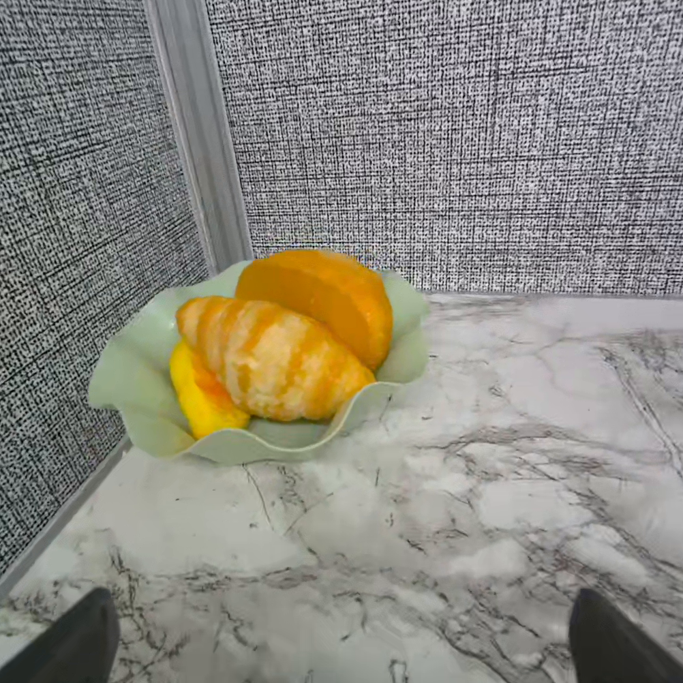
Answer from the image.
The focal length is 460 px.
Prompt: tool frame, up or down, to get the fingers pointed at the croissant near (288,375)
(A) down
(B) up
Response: A

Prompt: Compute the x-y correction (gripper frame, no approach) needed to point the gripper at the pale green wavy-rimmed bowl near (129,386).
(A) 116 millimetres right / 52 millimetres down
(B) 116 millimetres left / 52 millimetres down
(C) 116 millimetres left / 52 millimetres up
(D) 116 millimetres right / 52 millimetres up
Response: B

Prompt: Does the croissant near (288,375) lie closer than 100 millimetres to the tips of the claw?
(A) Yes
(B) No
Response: B

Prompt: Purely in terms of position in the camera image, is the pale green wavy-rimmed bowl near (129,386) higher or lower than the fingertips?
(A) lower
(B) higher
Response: B

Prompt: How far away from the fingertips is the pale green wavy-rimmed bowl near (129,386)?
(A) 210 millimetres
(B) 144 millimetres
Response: A

